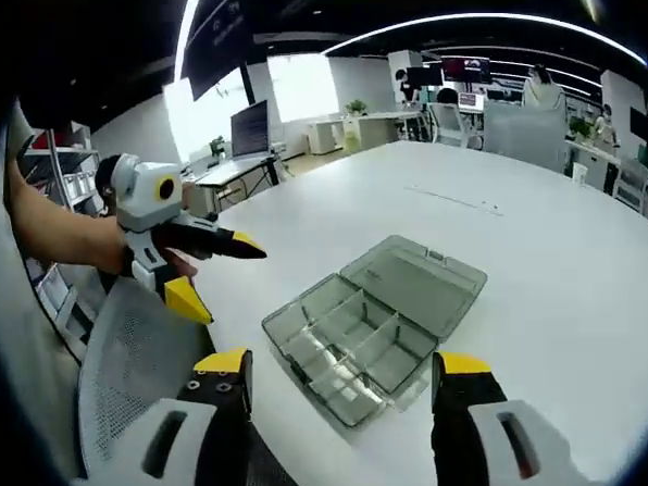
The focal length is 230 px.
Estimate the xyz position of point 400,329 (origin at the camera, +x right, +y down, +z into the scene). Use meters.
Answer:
(0.083, 0.094, 0.226)

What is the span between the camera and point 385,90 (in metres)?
5.006

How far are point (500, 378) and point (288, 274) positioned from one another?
1.160ft

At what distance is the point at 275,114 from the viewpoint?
404.7 centimetres

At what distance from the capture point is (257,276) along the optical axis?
1.338ft

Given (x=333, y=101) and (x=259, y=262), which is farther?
(x=333, y=101)

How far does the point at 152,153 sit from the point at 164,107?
0.846 m

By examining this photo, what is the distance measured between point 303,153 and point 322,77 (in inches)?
73.52

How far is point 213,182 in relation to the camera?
0.810 metres

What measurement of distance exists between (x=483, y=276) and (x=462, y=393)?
0.230 m

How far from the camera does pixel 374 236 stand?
1.413 feet

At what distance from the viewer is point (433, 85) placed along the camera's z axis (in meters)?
2.844

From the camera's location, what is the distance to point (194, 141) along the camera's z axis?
3.221 metres

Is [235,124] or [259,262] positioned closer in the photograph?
[259,262]

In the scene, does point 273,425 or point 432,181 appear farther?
point 432,181

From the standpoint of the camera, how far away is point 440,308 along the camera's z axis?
0.786 feet

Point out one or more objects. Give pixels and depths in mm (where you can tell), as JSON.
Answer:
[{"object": "grey mesh chair", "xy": [144, 368]}, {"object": "box", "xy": [376, 319], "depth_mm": 260}]

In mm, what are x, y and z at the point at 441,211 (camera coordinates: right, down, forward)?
(259, -72, 457)
